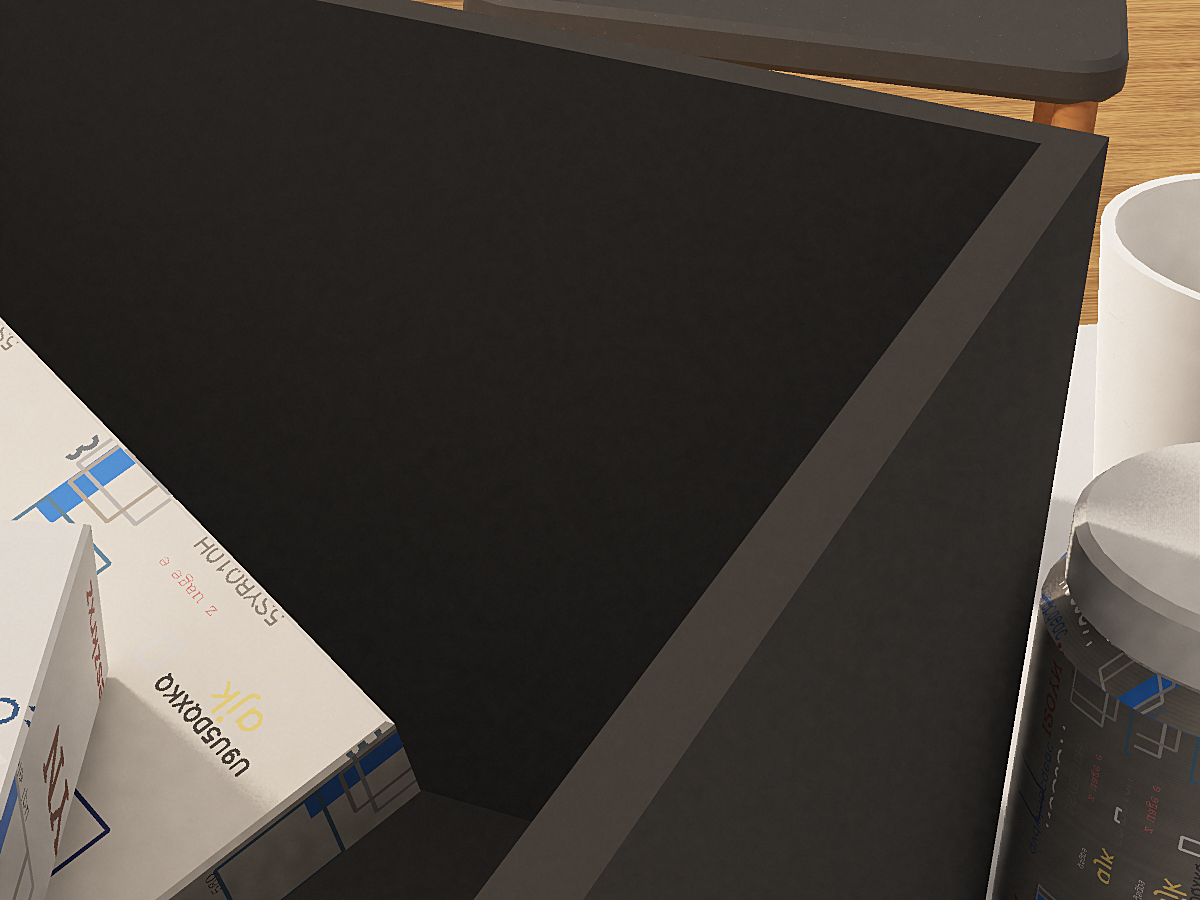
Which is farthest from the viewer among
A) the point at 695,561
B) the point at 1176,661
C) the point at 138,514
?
the point at 695,561

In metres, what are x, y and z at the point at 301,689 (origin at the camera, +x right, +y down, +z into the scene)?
(-0.041, 0.033, 0.387)

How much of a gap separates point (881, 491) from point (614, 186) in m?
0.15

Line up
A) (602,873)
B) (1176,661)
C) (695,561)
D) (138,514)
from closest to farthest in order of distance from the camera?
(602,873) < (138,514) < (1176,661) < (695,561)

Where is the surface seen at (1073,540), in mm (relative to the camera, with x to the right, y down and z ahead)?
(87, 17, 513)

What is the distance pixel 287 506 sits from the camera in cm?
56.7

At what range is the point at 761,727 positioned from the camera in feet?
1.09

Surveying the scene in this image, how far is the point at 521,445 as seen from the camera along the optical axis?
1.772ft

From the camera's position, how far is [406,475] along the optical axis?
553mm

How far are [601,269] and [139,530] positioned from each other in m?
0.14

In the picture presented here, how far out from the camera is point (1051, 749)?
1.692 feet

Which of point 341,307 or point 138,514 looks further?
point 341,307

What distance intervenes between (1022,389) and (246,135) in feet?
0.54

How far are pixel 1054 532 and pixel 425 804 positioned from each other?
0.21m

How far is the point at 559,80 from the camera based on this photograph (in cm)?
50.5

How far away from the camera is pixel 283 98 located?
0.53 m

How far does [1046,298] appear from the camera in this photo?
457mm

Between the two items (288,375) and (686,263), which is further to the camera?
(288,375)

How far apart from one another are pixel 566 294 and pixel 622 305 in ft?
0.04

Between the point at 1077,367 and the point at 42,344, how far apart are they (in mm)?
339

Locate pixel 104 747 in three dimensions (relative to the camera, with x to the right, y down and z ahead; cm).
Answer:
(-6.9, 4.1, 38.6)

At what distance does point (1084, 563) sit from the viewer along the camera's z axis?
50.5 centimetres

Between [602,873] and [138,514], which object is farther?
[138,514]
